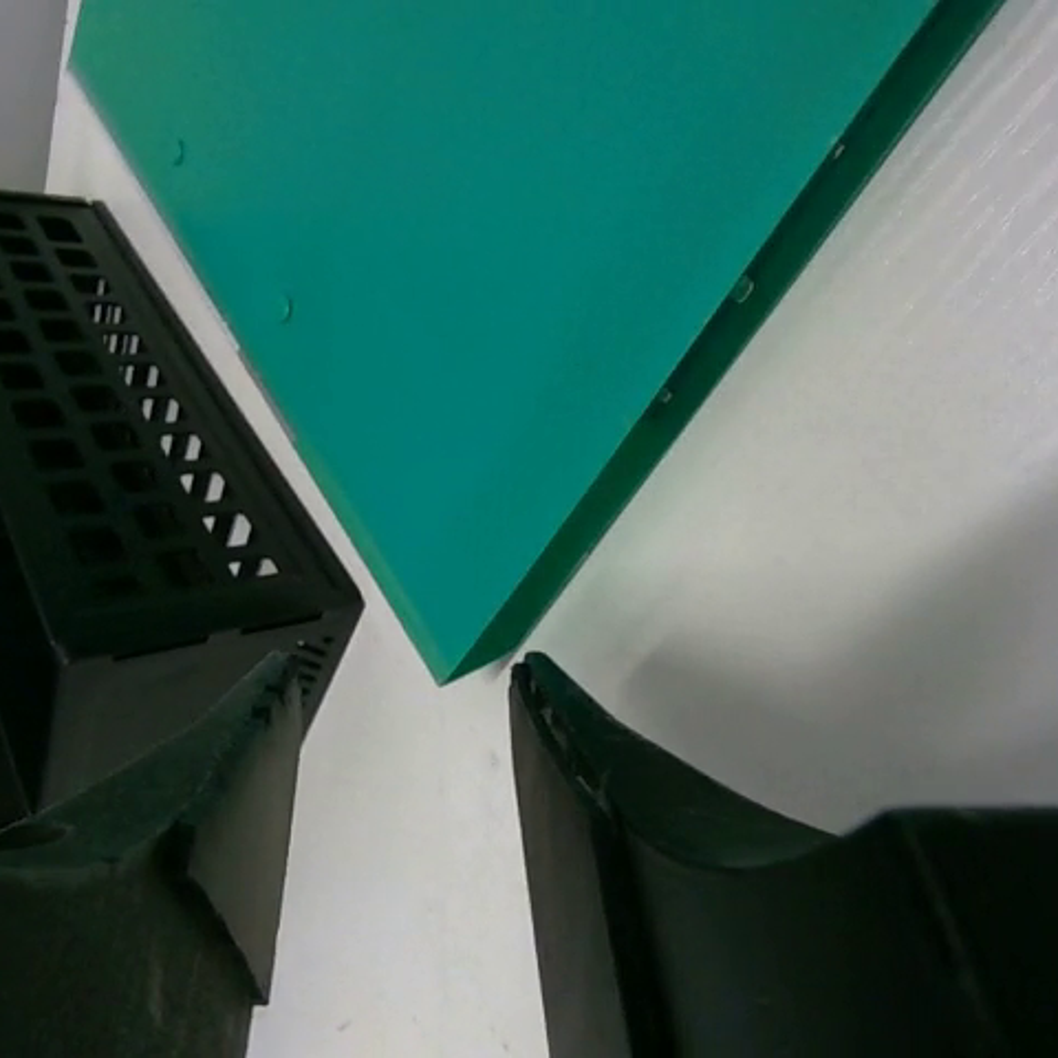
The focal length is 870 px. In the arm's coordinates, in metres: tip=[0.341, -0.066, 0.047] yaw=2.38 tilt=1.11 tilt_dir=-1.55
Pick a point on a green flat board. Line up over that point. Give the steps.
Green flat board: pixel (514, 265)
Spot straight below the gripper: (632, 618)
Offset right in the image: about -0.017 m
Offset up in the image: about 0.072 m
Image right, in the arm's axes = (cos(yaw), sin(yaw)) = (cos(2.38), sin(2.38)) = (-0.724, 0.690)
Image up, in the arm's axes = (-sin(yaw), cos(yaw)) = (-0.690, -0.724)
Move = offset right * image right + offset up * image up = -0.017 * (-0.724, 0.690) + 0.072 * (-0.690, -0.724) = (-0.037, -0.064) m
Target = tip + move = (0.341, -0.066) + (-0.037, -0.064) = (0.304, -0.130) m
Length of the move = sqrt((-0.037)^2 + (-0.064)^2) = 0.074 m
Lined up before moving (within 0.02 m)? 0.074 >= 0.02, so no
